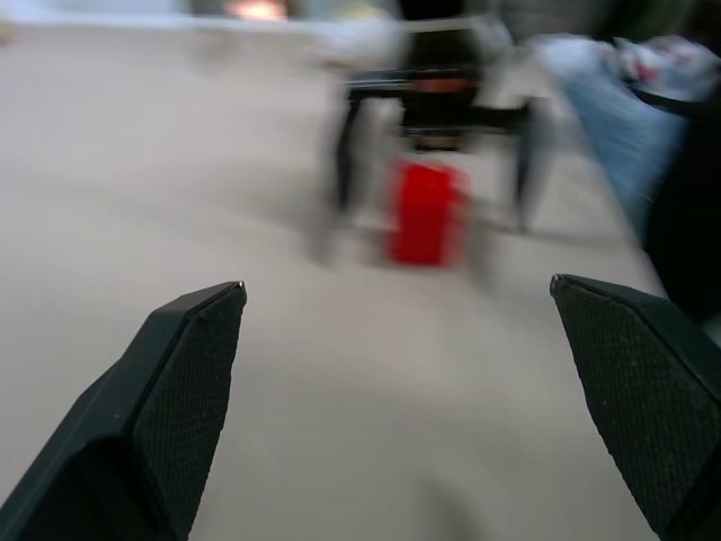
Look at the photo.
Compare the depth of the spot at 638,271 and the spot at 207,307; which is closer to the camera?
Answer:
the spot at 207,307
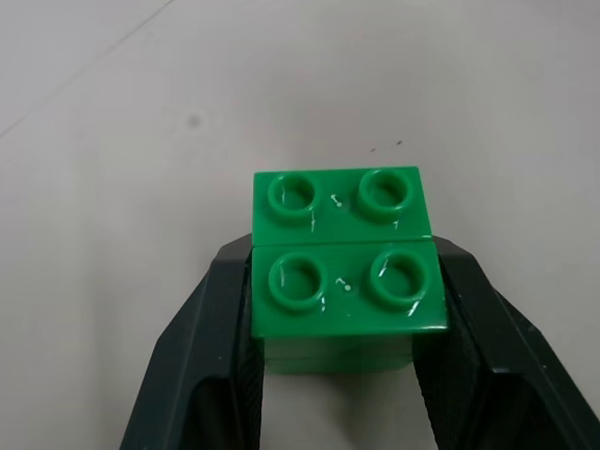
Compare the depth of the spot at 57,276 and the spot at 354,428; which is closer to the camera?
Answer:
the spot at 354,428
